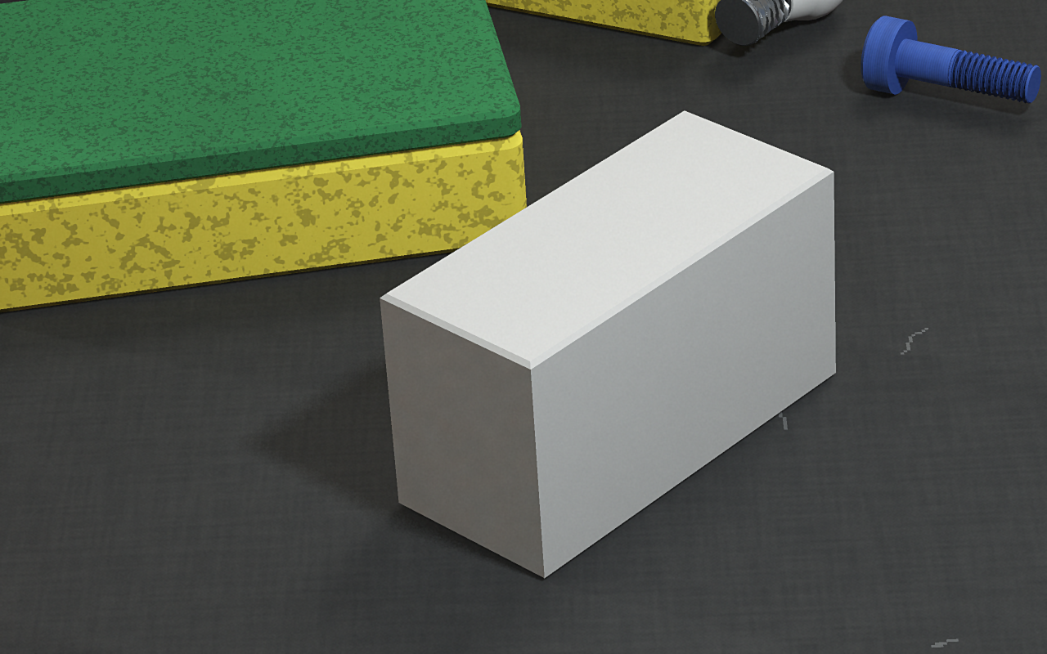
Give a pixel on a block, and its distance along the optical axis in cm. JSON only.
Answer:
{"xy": [610, 339], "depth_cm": 59.5}

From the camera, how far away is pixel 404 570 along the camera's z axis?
610 millimetres

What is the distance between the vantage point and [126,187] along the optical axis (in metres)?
0.673

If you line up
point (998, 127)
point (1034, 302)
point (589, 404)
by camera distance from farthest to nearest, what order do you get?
point (998, 127) > point (1034, 302) > point (589, 404)

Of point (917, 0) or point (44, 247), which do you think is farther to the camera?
point (917, 0)

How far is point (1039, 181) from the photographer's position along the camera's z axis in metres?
0.703

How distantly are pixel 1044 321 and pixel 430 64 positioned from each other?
0.418 ft

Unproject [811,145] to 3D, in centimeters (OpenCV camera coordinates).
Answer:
(5.7, -3.6, 71.9)

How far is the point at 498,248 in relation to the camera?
24.04 inches

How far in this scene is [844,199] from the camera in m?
0.701

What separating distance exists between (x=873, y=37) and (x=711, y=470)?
134 mm

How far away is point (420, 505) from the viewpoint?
62.0 centimetres

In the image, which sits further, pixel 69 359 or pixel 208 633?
pixel 69 359

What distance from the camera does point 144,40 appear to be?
0.707 metres

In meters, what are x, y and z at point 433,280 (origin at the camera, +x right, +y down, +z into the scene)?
(-0.015, -0.008, 0.603)

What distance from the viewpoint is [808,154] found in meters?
0.716

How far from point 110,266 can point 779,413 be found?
13.2cm
